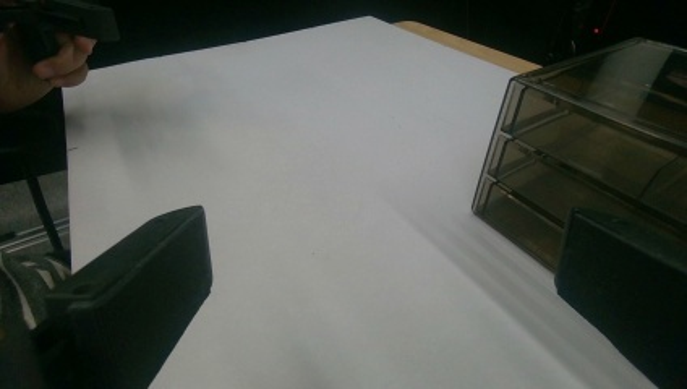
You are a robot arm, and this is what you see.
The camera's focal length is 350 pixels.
I'd like the distance from the camera to pixel (661, 75).
Answer: 23.8 centimetres.
Verify: pixel (279, 289) has smaller depth from the camera than pixel (85, 104).
Answer: Yes
Would you say pixel (341, 337) or pixel (485, 185) is farther from the camera?
Answer: Pixel (485, 185), I'd say.
Judging from the image, how far is pixel (548, 237) from pixel (85, 104)?
Answer: Around 49.7 centimetres.
Work out whether pixel (311, 73) or pixel (548, 237) is the more distant one.
Answer: That would be pixel (311, 73).
How far does pixel (279, 289) sit from pixel (341, 337)?
Answer: Best guess: 4.9 centimetres.
